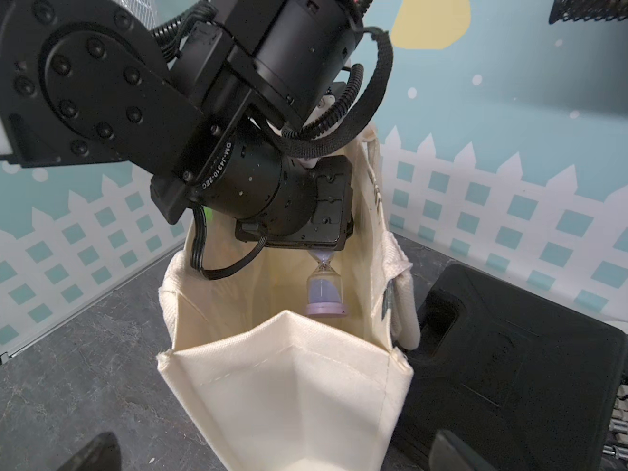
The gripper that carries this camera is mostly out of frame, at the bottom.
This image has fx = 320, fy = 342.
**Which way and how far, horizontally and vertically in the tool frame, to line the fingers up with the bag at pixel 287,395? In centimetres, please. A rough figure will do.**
It's 1 cm to the right and 7 cm down in the gripper's frame.

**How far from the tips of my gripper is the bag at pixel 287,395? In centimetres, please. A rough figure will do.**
Close to 11 cm.

